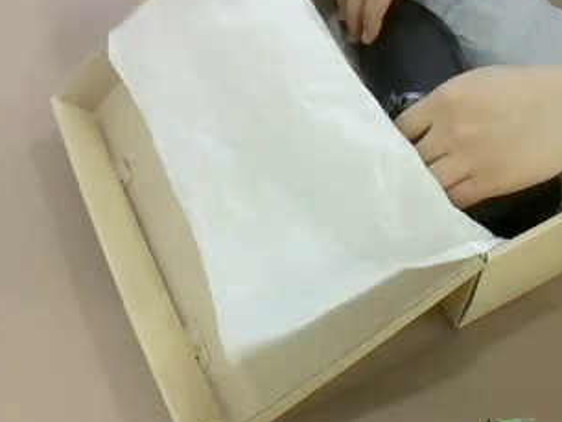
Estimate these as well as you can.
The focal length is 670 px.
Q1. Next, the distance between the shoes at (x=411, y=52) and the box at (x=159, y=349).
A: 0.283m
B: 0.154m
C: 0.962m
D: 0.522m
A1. A

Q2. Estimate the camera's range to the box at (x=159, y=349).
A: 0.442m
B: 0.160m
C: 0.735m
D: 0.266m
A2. A

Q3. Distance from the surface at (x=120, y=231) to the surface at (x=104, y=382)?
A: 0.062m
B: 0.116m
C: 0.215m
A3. B

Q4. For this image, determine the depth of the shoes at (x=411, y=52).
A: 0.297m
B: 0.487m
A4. B

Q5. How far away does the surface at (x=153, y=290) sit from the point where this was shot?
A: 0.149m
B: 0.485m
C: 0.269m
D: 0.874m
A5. B

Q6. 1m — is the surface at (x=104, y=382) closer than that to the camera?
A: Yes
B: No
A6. A

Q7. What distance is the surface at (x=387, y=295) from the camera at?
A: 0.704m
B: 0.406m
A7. B

